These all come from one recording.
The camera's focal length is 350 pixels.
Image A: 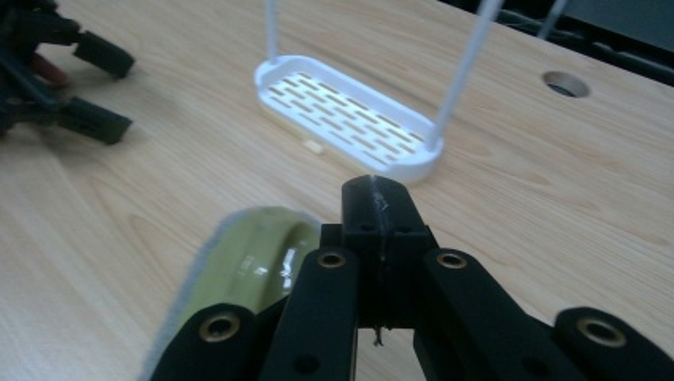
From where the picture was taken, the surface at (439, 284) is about 6.7cm away.
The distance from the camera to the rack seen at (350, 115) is 28.7cm.
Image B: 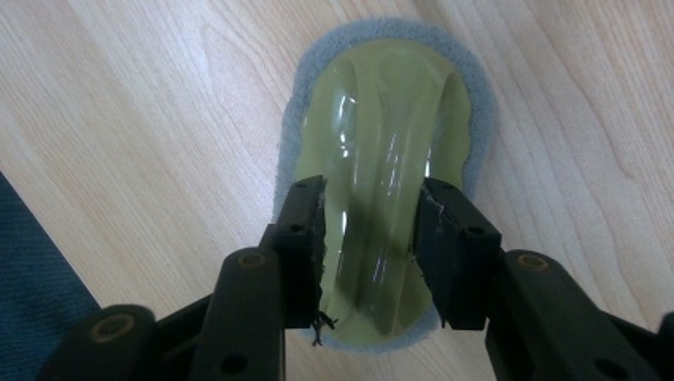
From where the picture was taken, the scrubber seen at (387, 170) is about 9.5cm away.
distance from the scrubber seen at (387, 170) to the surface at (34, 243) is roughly 20.7cm
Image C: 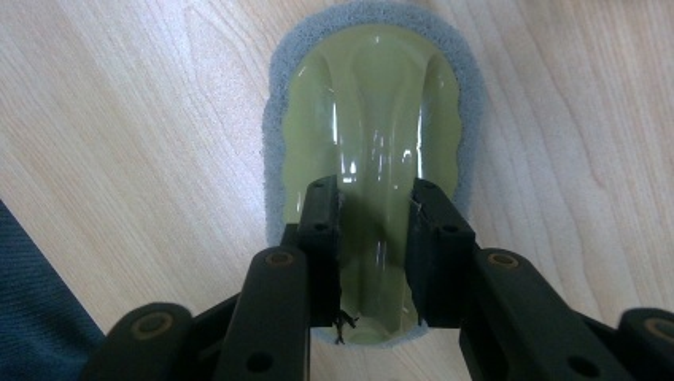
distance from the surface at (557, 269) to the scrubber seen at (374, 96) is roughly 13.9cm
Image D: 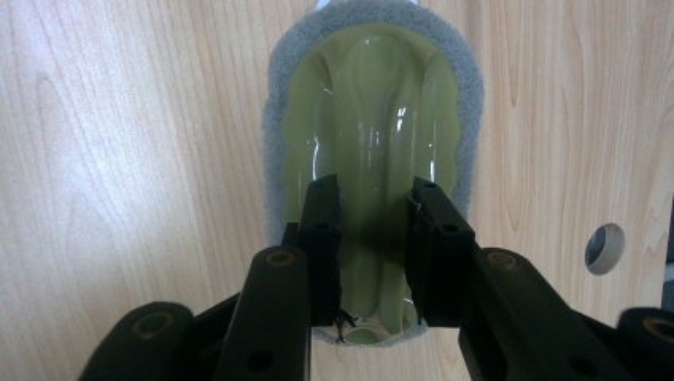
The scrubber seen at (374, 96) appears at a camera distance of 9.3cm.
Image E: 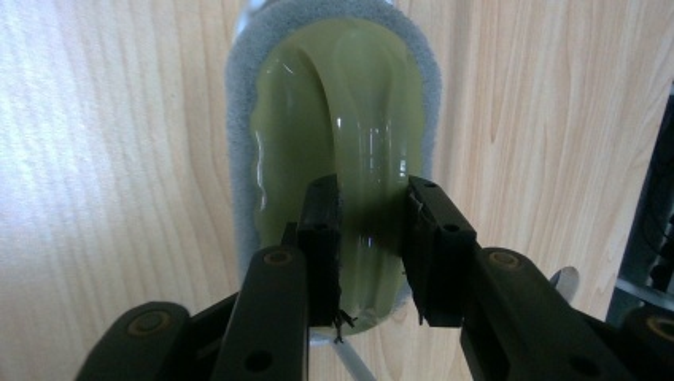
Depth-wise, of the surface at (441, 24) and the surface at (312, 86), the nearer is the surface at (312, 86).
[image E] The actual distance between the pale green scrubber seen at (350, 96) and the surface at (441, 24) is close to 11.6cm.
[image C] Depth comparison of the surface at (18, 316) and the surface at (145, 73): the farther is the surface at (18, 316).
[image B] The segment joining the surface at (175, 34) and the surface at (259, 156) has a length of 6.4cm.
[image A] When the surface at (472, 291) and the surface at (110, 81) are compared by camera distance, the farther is the surface at (110, 81).
